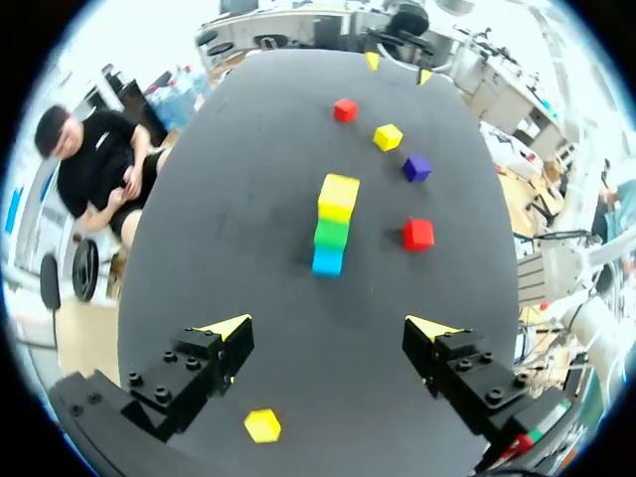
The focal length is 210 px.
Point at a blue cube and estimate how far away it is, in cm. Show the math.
Position in the image: (328, 258)
Endpoints: (313, 259), (341, 264)
Span in the image = sqrt((341 - 313)^2 + (264 - 259)^2) = 28 px
Real span: about 3.1 cm
Depth = focal length * real span / span in the image = 210 * 3.1 / 28 = 23.2 cm
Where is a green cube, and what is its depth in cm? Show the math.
Position in the image: (332, 234)
Endpoints: (315, 231), (347, 237)
Span in the image = sqrt((347 - 315)^2 + (237 - 231)^2) = 33 px
Real span: about 3.2 cm
Depth = focal length * real span / span in the image = 210 * 3.2 / 33 = 20.4 cm
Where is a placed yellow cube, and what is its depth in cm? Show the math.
Position in the image: (339, 193)
Endpoints: (320, 194), (354, 202)
Span in the image = sqrt((354 - 320)^2 + (202 - 194)^2) = 35 px
Real span: about 3.0 cm
Depth = focal length * real span / span in the image = 210 * 3.0 / 35 = 18.0 cm
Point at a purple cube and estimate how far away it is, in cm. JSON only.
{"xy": [415, 168], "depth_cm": 27.1}
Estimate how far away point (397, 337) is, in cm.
22.8
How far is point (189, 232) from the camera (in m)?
0.257
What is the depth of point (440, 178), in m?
0.307
